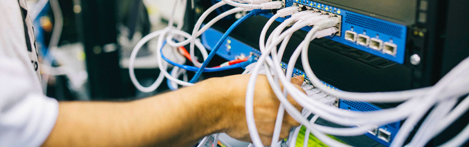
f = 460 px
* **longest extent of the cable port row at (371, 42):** 6.3cm
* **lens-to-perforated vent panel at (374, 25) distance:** 52.8cm
